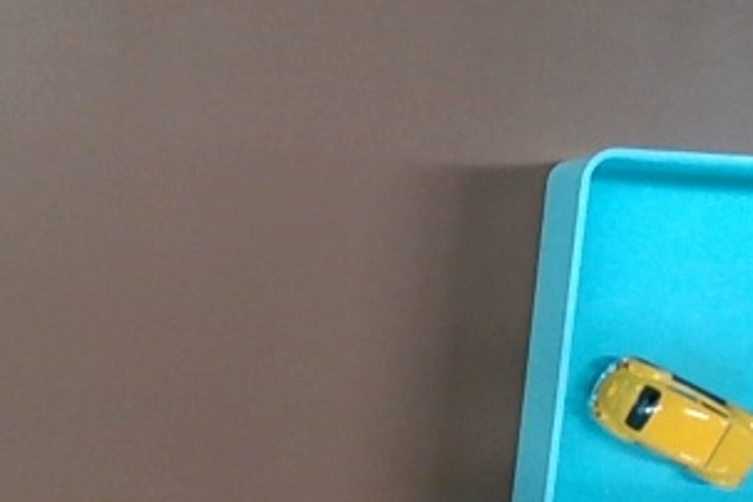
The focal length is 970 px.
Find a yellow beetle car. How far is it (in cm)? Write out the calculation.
Location: (644, 403)
Edge pixels: (661, 453), (694, 387)
Span in the image = √((694 − 661)² + (453 − 387)²) = 74 px
Physical span ≈ 4.2 cm
Depth = focal length × physical span / span in the image = 970 × 4.2 / 74 = 55.1 cm
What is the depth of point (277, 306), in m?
0.56
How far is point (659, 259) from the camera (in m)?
0.56
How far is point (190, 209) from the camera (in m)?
0.54
